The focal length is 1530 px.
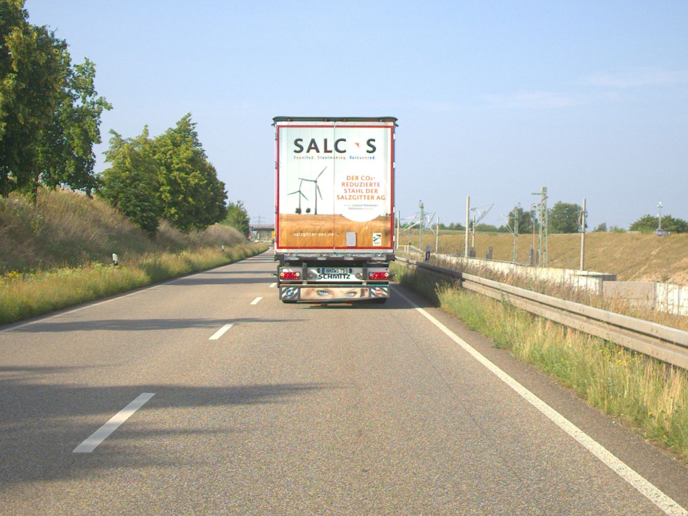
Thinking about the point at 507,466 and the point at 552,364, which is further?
the point at 552,364

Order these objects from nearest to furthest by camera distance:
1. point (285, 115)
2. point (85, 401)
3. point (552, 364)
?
point (85, 401), point (552, 364), point (285, 115)

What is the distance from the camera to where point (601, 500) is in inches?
356

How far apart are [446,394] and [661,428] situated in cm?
358

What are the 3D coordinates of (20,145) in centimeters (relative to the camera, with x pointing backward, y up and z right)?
(-4951, 362, -1048)

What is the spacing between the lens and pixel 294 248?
31286 millimetres

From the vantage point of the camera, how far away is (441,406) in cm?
1403

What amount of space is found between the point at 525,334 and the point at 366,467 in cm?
1048

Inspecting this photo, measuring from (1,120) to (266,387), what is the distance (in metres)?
33.1

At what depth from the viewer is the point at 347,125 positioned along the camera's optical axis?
31.1m

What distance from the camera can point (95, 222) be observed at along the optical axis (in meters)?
66.1

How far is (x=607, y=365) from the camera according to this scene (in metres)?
14.9

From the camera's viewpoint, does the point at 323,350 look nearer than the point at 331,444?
No

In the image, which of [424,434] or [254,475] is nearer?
[254,475]

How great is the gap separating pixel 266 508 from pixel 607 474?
2.52m

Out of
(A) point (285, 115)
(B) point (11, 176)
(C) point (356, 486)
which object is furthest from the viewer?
(B) point (11, 176)

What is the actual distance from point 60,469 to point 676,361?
18.4 feet

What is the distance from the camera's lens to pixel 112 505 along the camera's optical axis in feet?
28.6

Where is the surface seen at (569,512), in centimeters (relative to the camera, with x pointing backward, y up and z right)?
(-865, -143, 128)

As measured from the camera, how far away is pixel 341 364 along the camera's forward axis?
18.5 meters

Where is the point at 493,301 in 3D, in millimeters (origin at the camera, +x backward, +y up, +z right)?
(-27227, -771, 2671)

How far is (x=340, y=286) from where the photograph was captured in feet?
124

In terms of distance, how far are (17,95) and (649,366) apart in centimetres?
3594
